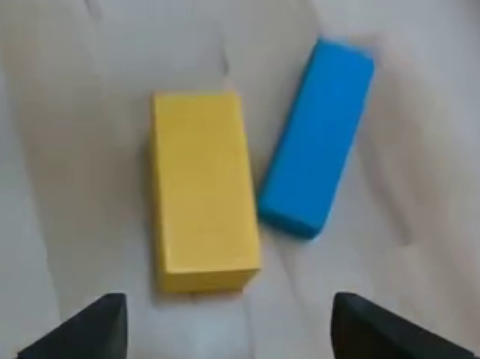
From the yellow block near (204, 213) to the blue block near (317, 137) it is six centimetres.
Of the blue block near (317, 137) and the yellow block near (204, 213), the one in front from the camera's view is the yellow block.
